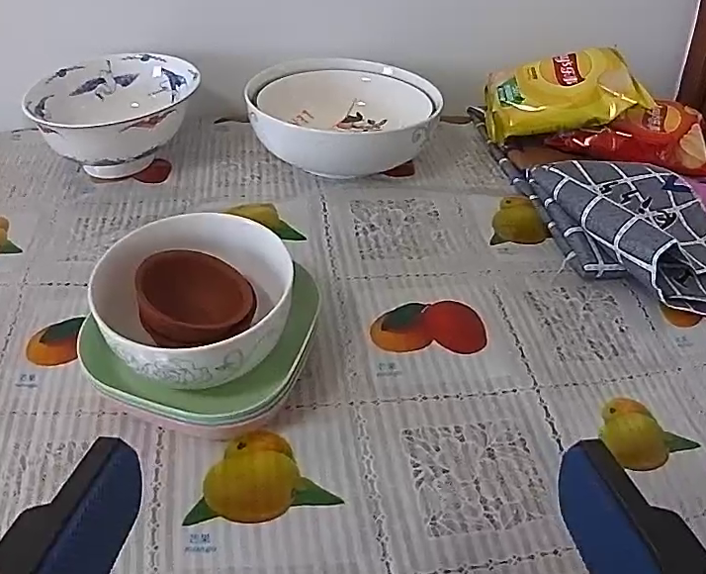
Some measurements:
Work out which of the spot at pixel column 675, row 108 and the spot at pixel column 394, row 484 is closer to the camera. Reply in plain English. Comparing how far the spot at pixel column 675, row 108 and the spot at pixel column 394, row 484 are from the camera, the nearer is the spot at pixel column 394, row 484.
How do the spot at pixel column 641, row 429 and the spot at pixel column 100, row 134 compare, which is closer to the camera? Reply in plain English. Of the two, the spot at pixel column 641, row 429 and the spot at pixel column 100, row 134, the one nearest the camera is the spot at pixel column 641, row 429.
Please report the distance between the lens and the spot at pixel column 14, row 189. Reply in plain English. The spot at pixel column 14, row 189 lies at roughly 0.538 meters from the camera.
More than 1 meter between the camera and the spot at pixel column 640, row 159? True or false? false
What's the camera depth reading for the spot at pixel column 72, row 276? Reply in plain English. By my estimate, the spot at pixel column 72, row 276 is 0.446 meters from the camera.
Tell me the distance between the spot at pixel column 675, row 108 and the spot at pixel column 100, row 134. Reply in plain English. A string stretched from the spot at pixel column 675, row 108 to the spot at pixel column 100, row 134 would measure 0.617 meters.
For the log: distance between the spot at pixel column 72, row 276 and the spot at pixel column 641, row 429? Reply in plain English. The vector from the spot at pixel column 72, row 276 to the spot at pixel column 641, row 429 has a length of 0.436 meters.
